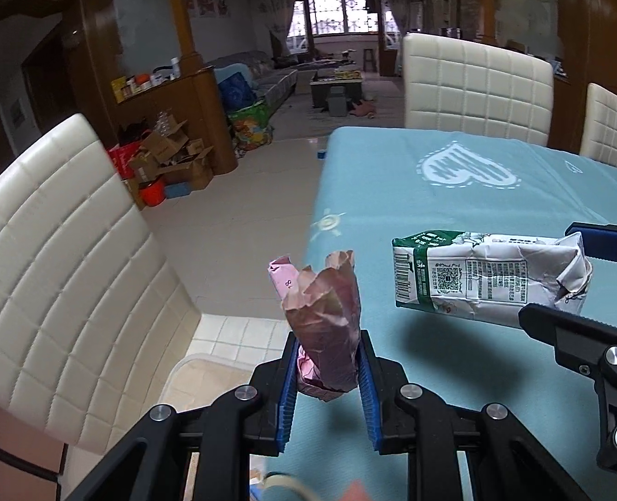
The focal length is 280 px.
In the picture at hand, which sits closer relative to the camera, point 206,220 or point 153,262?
point 153,262

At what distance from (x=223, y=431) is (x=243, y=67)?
283.7cm

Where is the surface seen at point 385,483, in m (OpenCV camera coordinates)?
(0.043, 0.137, 0.120)

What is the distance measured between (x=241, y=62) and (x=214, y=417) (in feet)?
15.41

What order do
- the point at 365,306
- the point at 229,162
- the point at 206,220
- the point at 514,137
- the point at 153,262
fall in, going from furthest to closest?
the point at 229,162
the point at 206,220
the point at 514,137
the point at 153,262
the point at 365,306

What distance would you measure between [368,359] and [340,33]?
19.656 feet

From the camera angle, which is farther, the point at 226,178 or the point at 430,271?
the point at 226,178

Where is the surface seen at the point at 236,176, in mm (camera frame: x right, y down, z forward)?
(-554, -565, 2071)

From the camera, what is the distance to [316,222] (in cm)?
31.3

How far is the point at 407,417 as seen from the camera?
6.5cm

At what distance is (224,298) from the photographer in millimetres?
1241

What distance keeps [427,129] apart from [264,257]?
3.326 feet

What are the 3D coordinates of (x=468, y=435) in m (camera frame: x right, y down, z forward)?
(0.042, 0.050, 0.055)

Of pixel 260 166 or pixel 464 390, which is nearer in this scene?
pixel 464 390

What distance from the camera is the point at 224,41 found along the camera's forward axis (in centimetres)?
327.9

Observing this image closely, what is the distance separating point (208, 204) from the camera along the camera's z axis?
6.051 feet

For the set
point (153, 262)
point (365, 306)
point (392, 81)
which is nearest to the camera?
point (365, 306)

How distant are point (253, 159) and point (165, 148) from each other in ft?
2.47

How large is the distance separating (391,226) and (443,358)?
0.15 meters

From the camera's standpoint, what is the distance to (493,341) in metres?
0.17

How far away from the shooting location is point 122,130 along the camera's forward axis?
5.823ft

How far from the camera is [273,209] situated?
1676 millimetres

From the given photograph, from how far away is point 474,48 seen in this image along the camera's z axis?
0.43 metres
